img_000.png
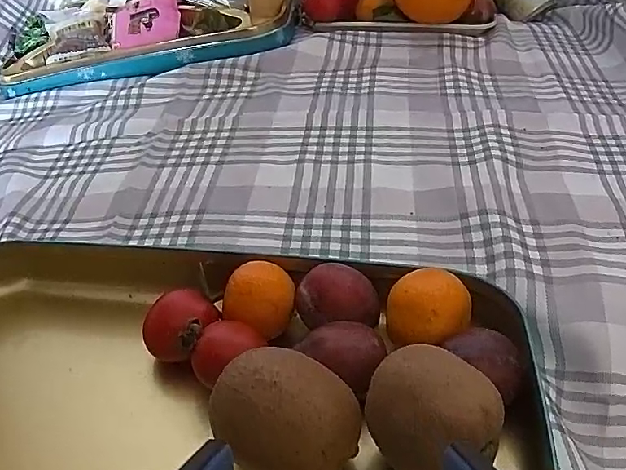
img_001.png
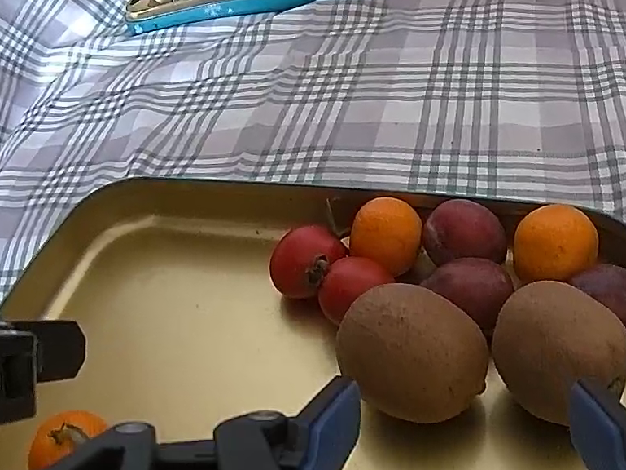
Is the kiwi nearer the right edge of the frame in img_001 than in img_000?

yes

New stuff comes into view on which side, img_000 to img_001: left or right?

left

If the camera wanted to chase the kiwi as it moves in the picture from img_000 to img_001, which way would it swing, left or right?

right

